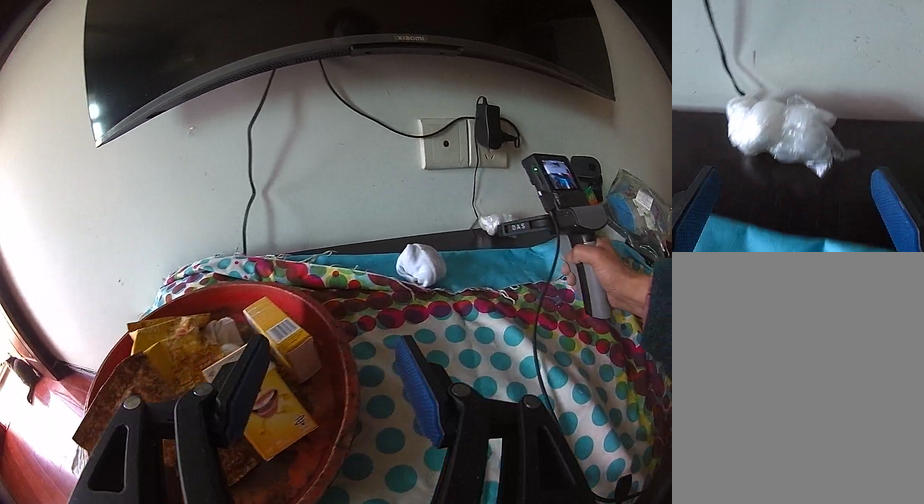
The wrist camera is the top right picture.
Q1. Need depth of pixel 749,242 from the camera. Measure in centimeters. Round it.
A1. about 12cm

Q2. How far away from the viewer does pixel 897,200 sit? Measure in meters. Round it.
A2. about 0.08m

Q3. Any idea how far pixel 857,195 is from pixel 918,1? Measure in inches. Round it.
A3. about 6in

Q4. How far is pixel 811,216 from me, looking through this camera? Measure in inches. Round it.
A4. about 5in

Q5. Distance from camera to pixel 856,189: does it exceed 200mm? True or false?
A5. false

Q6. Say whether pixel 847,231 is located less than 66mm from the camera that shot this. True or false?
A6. false

